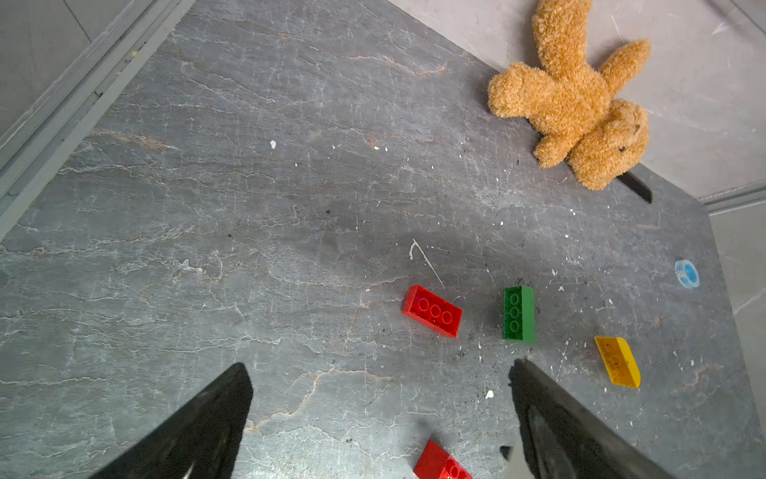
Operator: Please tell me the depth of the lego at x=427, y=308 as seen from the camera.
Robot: 29.9cm
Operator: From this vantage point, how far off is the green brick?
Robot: 34.8cm
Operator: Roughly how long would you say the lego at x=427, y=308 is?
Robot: 6.9cm
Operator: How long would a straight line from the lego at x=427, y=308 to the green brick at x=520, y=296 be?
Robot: 13.8cm
